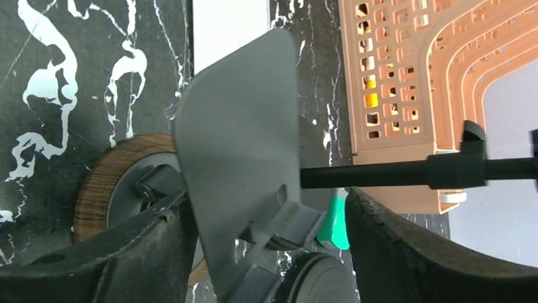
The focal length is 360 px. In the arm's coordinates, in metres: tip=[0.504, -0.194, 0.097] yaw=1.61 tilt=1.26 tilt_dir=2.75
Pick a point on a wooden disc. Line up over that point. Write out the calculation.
Wooden disc: pixel (134, 148)
Where the gripper would land: (263, 193)
Gap right in the picture: about -0.013 m
Gap up in the picture: about 0.026 m
Picture right, in the arm's axes = (cos(yaw), sin(yaw)) = (cos(1.61), sin(1.61)) = (-0.039, 0.999)
Picture up, in the arm's axes = (-sin(yaw), cos(yaw)) = (-0.999, -0.039)
Move = gap right * picture right + gap up * picture up = -0.013 * (-0.039, 0.999) + 0.026 * (-0.999, -0.039) = (-0.025, -0.014) m
Target = tip + move = (0.504, -0.194) + (-0.025, -0.014) = (0.479, -0.208) m
Distance to move = sqrt((-0.025)^2 + (-0.014)^2) = 0.029 m
Lined up already (within 0.02 m)? 0.029 >= 0.02, so no
